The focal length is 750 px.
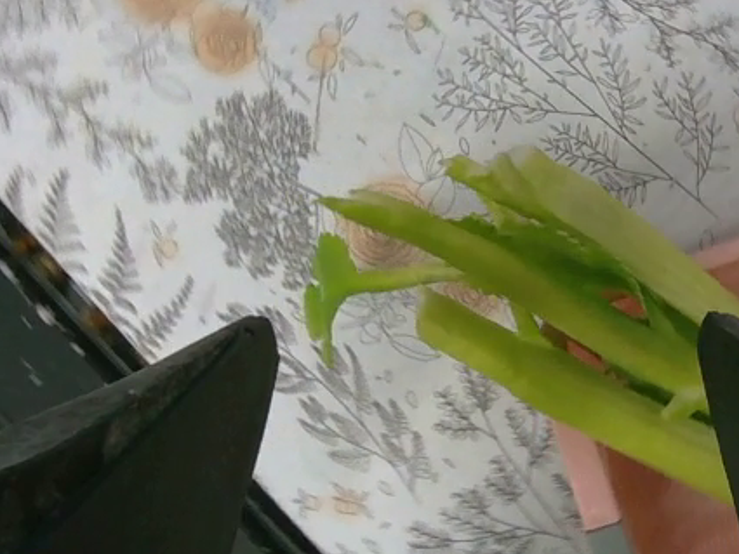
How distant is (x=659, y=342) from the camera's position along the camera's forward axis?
186 mm

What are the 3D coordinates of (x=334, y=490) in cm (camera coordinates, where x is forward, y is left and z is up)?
(31.2, 1.2, -8.6)

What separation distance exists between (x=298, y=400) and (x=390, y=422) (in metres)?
0.039

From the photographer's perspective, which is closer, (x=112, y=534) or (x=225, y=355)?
(x=112, y=534)

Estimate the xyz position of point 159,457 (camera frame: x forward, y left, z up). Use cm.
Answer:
(10.5, 2.7, -2.3)

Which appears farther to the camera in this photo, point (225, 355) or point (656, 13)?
point (656, 13)

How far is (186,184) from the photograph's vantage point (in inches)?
12.91

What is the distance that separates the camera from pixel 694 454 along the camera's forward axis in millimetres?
194

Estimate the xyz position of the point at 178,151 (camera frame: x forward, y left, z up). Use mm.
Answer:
(329, 78, 53)

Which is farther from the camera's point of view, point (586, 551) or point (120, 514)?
point (586, 551)

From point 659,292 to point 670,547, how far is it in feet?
0.474

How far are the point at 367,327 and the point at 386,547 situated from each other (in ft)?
0.289

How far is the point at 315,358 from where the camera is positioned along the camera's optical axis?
315 mm

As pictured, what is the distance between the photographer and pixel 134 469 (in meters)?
0.099

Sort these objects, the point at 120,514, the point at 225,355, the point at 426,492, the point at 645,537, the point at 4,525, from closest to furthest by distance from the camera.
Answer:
the point at 4,525, the point at 120,514, the point at 225,355, the point at 645,537, the point at 426,492

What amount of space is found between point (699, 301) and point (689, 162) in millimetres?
118

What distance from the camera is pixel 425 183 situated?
1.009 feet

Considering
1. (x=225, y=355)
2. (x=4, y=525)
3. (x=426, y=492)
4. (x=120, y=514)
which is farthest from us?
(x=426, y=492)

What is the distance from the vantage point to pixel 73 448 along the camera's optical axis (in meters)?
0.088

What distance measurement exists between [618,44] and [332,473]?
0.210 meters

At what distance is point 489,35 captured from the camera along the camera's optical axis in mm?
303

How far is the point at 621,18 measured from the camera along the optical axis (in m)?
0.292

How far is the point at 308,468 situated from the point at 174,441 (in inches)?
8.36
